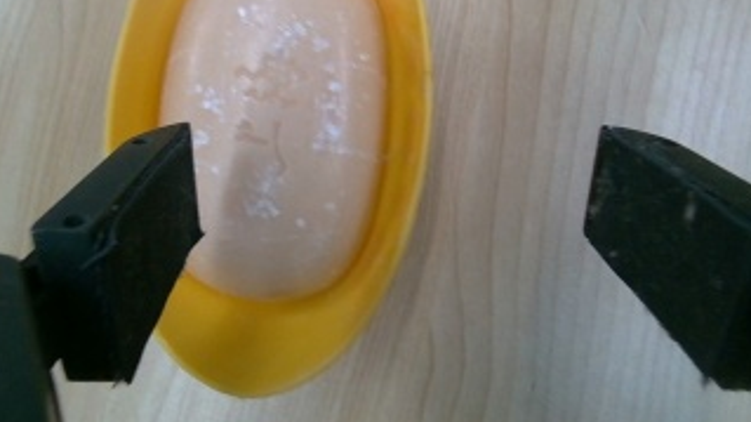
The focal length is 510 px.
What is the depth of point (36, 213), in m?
0.176
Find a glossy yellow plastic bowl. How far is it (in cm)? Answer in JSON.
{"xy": [253, 345], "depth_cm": 12.2}
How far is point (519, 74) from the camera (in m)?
0.169
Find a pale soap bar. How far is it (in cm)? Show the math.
Pixel: (276, 62)
Edges: (161, 116), (379, 131)
Apparent size = √((379 - 161)² + (131 - 116)²) = 219 px
True size ≈ 5.5 cm
Distance from the camera = focal length · true size / apparent size = 510 · 5.5 / 219 = 12.8 cm
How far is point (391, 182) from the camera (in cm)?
12.7
